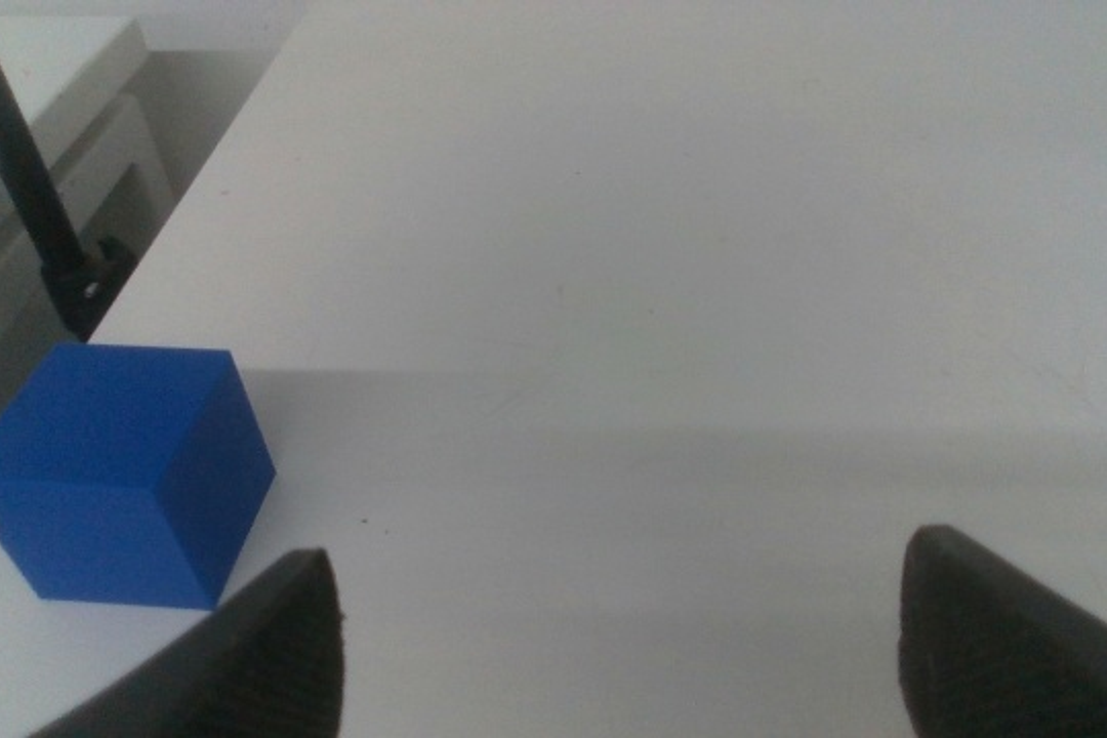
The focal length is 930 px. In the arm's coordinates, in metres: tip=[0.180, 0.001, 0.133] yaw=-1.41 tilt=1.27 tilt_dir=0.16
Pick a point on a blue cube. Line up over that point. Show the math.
Blue cube: at (117, 472)
Where the gripper would land: below the image
Error right in the image ≈ -0.115 m
Error up in the image ≈ 0.079 m
Image right, in the arm's axes = (cos(yaw), sin(yaw)) = (cos(-1.41), sin(-1.41)) = (0.160, -0.987)
Image up, in the arm's axes = (-sin(yaw), cos(yaw)) = (0.987, 0.160)
Move = error right * image right + error up * image up = -0.115 * (0.160, -0.987) + 0.079 * (0.987, 0.160) = (0.060, 0.126) m
New position = tip + move = (0.180, 0.001) + (0.060, 0.126) = (0.240, 0.127) m
Length of the move = sqrt(0.060^2 + 0.126^2) = 0.140 m
Lined up before moving (within 0.02 m)? 0.140 >= 0.02, so no
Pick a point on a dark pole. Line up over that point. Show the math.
Dark pole: at (87, 277)
Where the gripper would land: below the image
Error right in the image ≈ -0.233 m
Error up in the image ≈ 0.286 m
Image right, in the arm's axes = (cos(yaw), sin(yaw)) = (cos(-1.41), sin(-1.41)) = (0.160, -0.987)
Image up, in the arm's axes = (-sin(yaw), cos(yaw)) = (0.987, 0.160)
Move = error right * image right + error up * image up = -0.233 * (0.160, -0.987) + 0.286 * (0.987, 0.160) = (0.245, 0.276) m
New position = tip + move = (0.180, 0.001) + (0.245, 0.276) = (0.425, 0.277) m
Length of the move = sqrt(0.245^2 + 0.276^2) = 0.369 m
Lined up before moving (within 0.02 m)? 0.369 >= 0.02, so no
